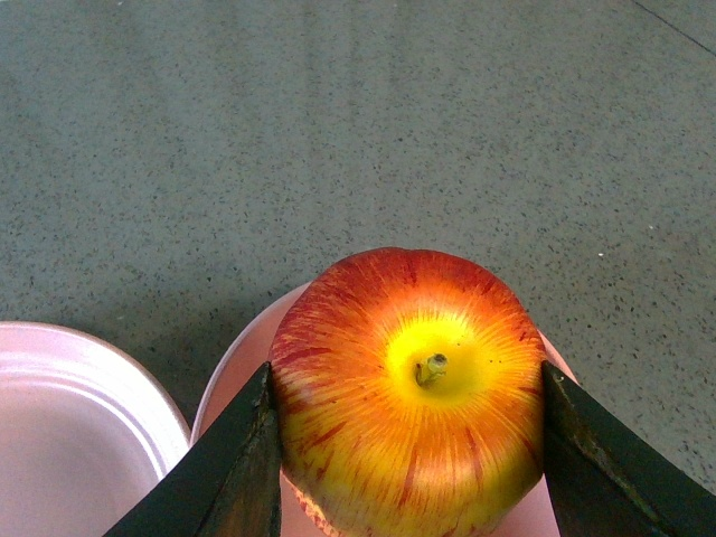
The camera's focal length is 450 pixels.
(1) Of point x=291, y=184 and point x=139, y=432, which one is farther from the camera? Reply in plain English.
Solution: Seen from the camera, of point x=139, y=432 and point x=291, y=184 the further one is point x=291, y=184.
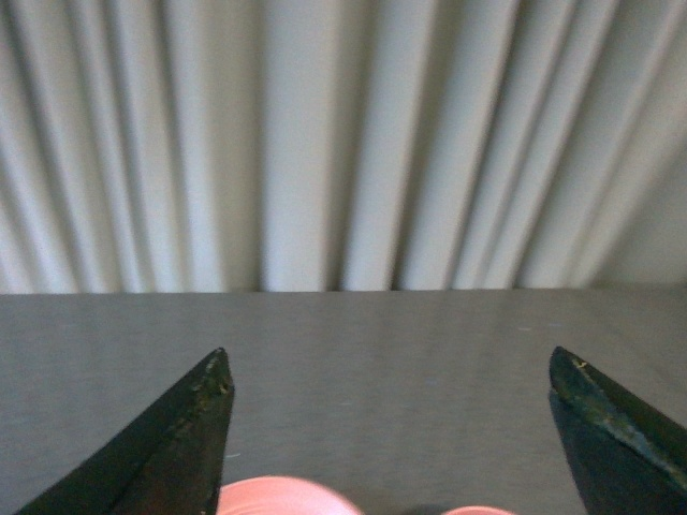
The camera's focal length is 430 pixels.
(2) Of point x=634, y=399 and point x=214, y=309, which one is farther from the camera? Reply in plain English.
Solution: Seen from the camera, of point x=214, y=309 and point x=634, y=399 the further one is point x=214, y=309.
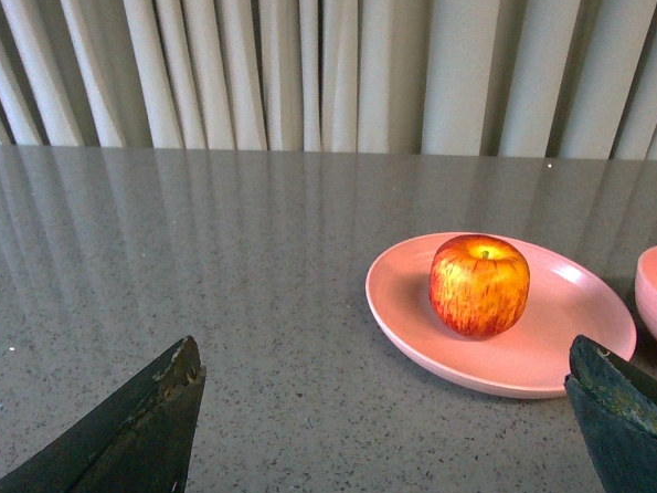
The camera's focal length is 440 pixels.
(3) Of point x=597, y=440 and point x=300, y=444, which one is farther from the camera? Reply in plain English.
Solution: Seen from the camera, of point x=300, y=444 and point x=597, y=440 the further one is point x=300, y=444.
